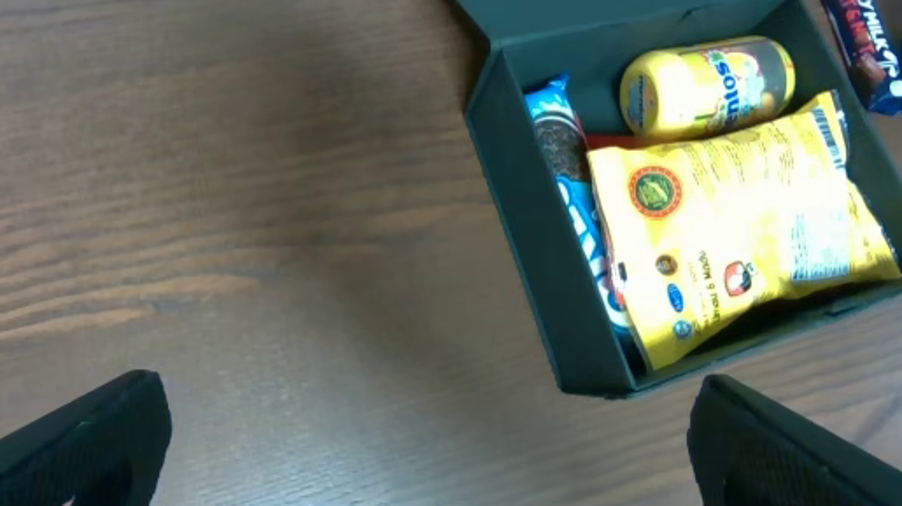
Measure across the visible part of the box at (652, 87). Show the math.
True size ≈ 21.2 cm
Edge pixels: (476, 151), (814, 30)
Size in the image = √((814 - 476)² + (151 - 30)²) = 359 px
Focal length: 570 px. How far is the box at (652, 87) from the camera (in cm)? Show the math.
Depth = focal length × true size / size in the image = 570 × 21.2 / 359 = 33.7 cm
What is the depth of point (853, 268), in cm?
31.2
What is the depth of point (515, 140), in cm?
30.8
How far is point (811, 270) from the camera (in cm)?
30.9
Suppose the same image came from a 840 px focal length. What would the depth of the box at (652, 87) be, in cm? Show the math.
Depth = focal length × true size / size in the image = 840 × 21.2 / 359 = 49.6 cm
